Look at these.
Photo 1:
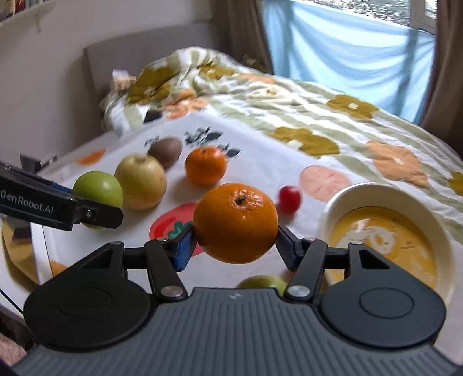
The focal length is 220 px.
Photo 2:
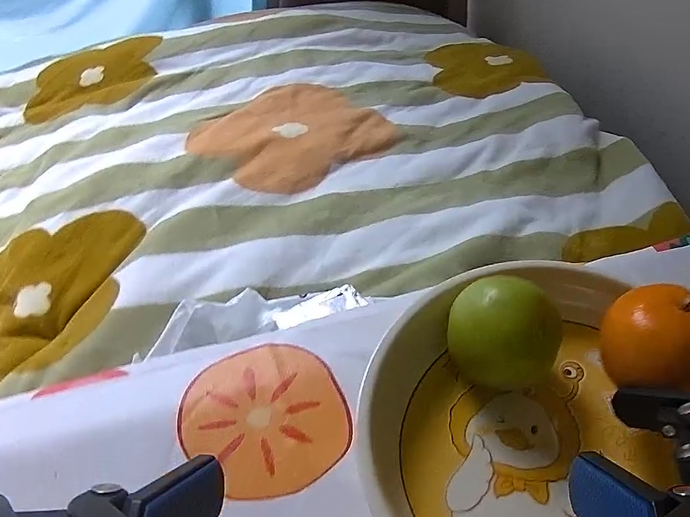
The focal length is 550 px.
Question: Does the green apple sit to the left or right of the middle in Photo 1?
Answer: left

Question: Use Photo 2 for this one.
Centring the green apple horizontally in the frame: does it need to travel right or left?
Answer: left

